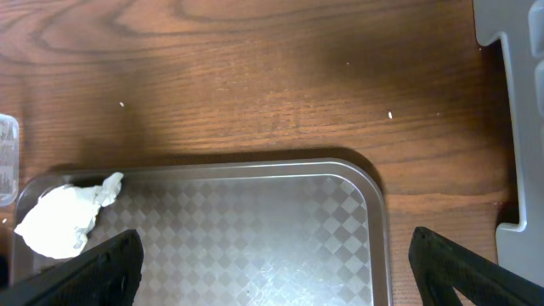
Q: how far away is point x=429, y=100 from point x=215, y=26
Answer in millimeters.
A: The distance is about 231 mm.
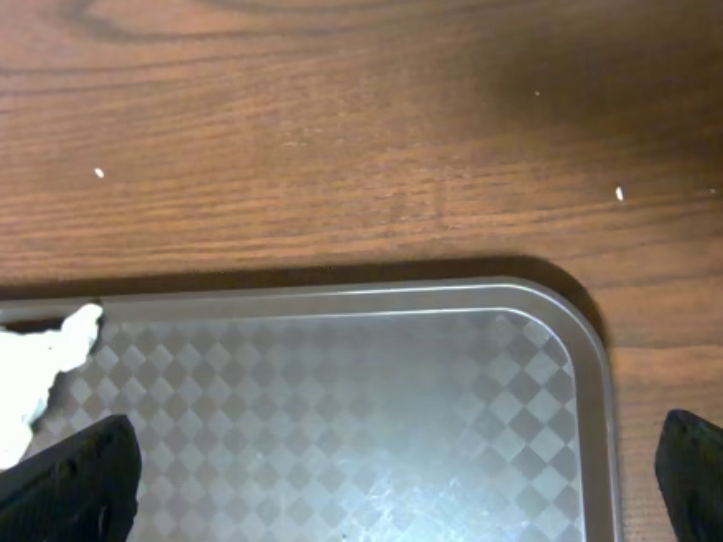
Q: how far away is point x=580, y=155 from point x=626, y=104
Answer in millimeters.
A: The distance is about 33 mm.
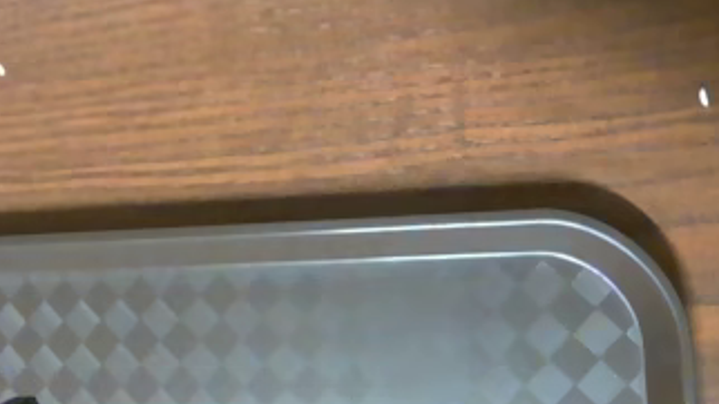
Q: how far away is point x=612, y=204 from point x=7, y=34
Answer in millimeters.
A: The distance is about 269 mm.
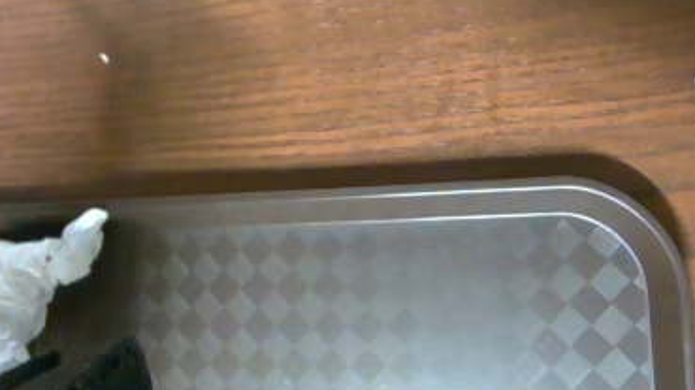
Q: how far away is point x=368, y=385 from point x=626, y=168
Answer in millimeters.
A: The distance is about 148 mm.
